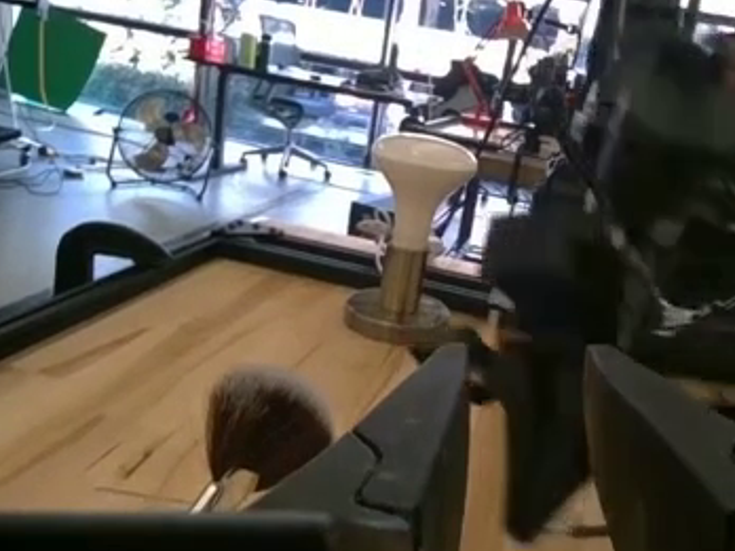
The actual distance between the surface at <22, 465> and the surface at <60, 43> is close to 4.499 m.
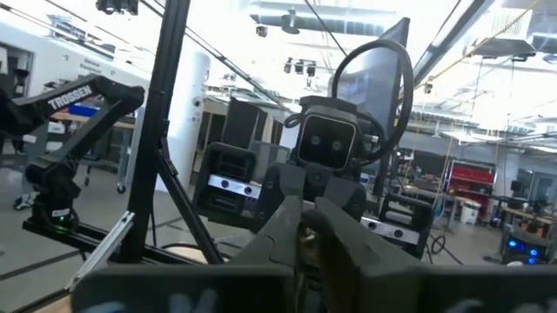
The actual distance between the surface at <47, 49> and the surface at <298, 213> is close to 5.517 m.
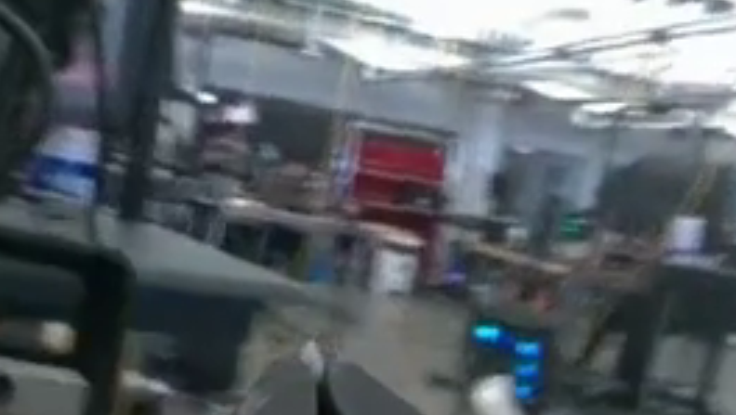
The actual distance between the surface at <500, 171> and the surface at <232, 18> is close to 1.555 m.
